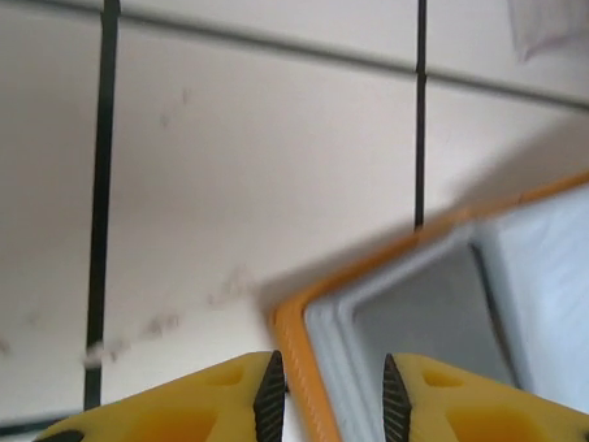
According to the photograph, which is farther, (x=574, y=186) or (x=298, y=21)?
(x=574, y=186)

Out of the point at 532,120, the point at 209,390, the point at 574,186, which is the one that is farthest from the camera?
the point at 532,120

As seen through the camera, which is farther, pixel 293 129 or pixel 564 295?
pixel 564 295

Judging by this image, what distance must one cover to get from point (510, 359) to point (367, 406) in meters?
0.058

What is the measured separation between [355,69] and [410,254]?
0.061m

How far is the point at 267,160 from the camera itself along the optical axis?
0.488 ft

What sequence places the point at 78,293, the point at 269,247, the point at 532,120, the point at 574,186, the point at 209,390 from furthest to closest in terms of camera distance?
the point at 532,120
the point at 574,186
the point at 269,247
the point at 78,293
the point at 209,390

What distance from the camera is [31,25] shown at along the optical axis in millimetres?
122

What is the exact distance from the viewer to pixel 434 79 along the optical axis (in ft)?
0.573

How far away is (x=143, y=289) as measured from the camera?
0.443 ft

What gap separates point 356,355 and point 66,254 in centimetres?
8.1

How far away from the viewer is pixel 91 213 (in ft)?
0.424

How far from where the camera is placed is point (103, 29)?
12.9 cm

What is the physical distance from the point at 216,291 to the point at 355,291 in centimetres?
3.9

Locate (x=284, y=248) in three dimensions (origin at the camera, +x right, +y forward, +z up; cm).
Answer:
(-0.3, 15.1, -0.8)

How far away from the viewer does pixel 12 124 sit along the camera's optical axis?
0.121 m

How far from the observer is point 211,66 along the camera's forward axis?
141mm

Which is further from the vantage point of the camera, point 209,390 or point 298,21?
point 298,21

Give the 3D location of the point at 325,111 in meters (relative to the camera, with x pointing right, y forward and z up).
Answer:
(0.010, 0.157, 0.034)

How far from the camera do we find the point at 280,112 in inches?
5.91

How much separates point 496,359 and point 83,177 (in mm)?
138

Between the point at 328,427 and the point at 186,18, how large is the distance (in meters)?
0.120

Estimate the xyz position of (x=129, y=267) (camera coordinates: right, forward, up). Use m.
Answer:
(-0.042, 0.133, -0.012)
